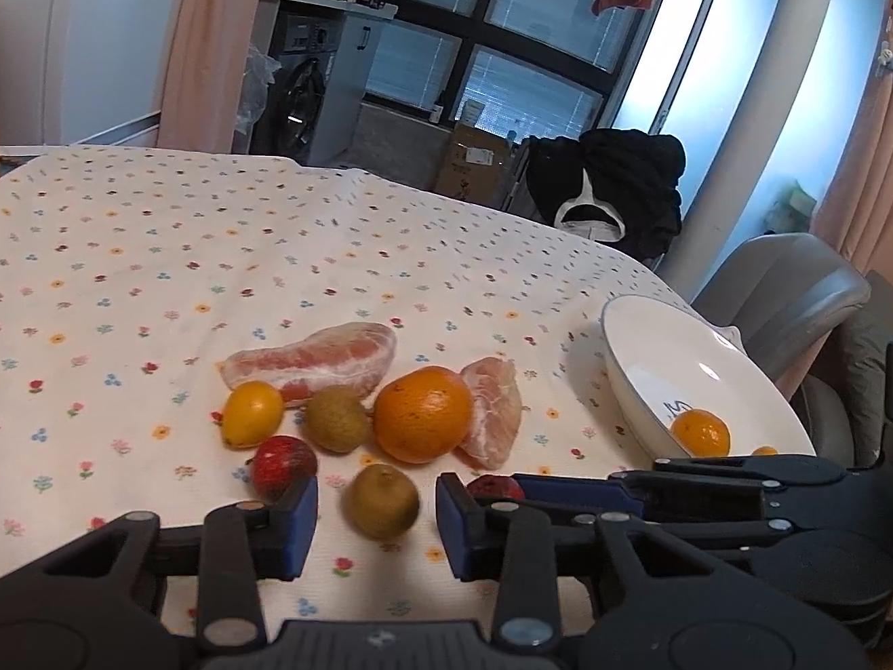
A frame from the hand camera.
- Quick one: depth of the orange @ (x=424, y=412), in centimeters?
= 20.2
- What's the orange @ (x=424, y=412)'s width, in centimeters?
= 4.5
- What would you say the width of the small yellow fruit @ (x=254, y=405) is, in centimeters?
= 2.4
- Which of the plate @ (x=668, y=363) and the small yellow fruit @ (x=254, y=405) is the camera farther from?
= plate
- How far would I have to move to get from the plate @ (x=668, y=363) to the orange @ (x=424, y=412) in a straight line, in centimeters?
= 25.3
